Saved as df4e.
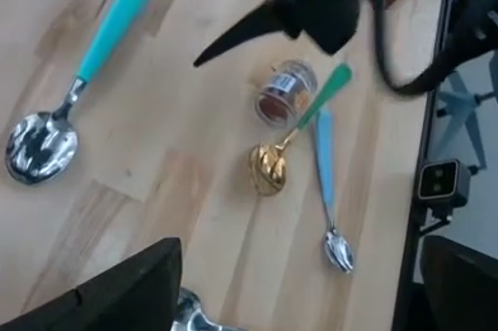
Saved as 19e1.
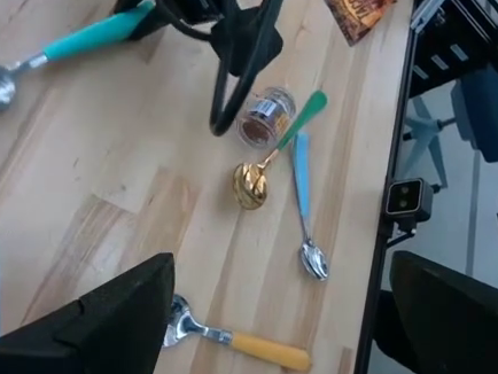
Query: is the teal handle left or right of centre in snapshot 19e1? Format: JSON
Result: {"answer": "left"}
